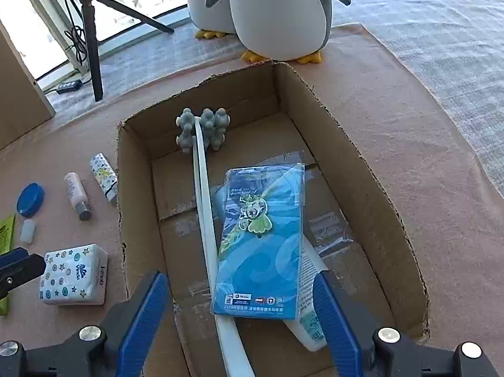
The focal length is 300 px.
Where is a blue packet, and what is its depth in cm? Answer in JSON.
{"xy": [259, 254], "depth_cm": 19.4}
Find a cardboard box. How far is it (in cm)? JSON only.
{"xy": [280, 122], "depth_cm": 29.5}
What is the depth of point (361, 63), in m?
0.33
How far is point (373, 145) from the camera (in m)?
0.26
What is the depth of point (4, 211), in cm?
36.3
